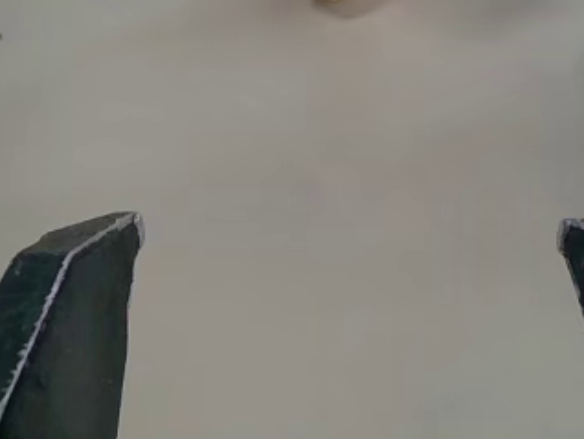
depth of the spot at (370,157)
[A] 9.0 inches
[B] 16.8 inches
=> A
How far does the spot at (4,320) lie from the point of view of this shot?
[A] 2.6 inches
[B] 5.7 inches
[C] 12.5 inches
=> A
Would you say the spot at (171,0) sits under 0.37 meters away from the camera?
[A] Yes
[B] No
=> A
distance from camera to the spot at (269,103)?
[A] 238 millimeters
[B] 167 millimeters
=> A
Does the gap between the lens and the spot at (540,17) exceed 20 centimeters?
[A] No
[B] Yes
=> B
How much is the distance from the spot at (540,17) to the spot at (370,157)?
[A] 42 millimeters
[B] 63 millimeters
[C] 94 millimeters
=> C
